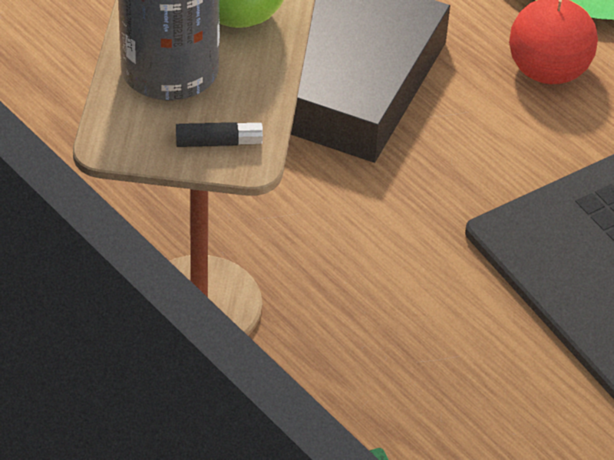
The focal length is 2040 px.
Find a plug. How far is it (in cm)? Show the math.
Location: (218, 134)
Endpoints: (176, 135), (261, 133)
Apparent size = √((261 - 176)² + (135 - 133)²) = 85 px
Real size ≈ 5.3 cm
Distance from the camera = focal length × real size / apparent size = 2040 × 5.3 / 85 = 127.2 cm
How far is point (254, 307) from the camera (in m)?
1.473
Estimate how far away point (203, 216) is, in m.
1.403
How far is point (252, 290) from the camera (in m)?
1.484
